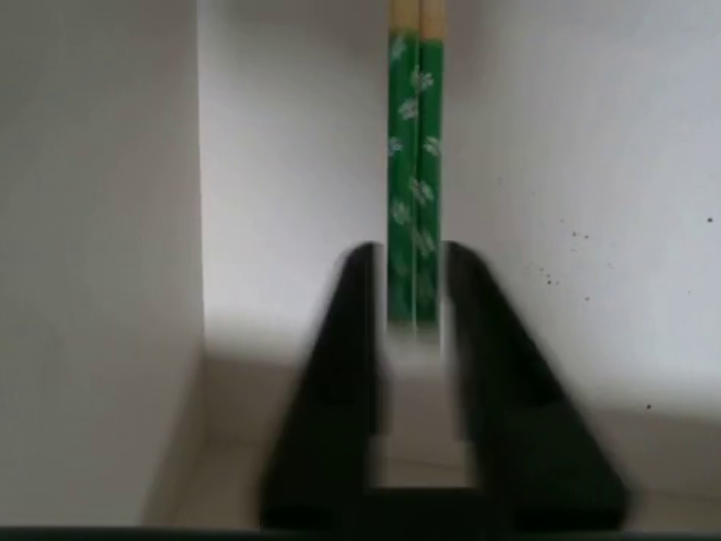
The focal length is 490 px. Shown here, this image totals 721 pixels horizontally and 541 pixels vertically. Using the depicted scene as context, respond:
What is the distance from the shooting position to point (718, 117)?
0.575 ft

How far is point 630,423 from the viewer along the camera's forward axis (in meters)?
0.235

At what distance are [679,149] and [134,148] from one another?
0.194 metres

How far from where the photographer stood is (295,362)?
0.761 feet

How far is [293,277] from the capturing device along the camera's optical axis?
0.212 m

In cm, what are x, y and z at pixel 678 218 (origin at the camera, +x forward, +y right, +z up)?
(19.1, 12.7, 2.1)

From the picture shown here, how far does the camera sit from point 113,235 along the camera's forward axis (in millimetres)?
154

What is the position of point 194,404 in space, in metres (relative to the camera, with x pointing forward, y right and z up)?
(0.231, -0.077, -0.063)

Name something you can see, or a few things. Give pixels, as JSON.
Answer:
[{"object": "chopsticks", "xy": [418, 143]}]

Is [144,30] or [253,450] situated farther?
[253,450]

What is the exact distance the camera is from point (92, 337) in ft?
0.499

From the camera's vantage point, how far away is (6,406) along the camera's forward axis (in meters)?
0.115

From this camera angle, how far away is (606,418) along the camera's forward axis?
0.769 ft

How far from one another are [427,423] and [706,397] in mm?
133

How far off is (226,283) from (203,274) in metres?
0.010

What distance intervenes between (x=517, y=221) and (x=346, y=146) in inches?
2.91
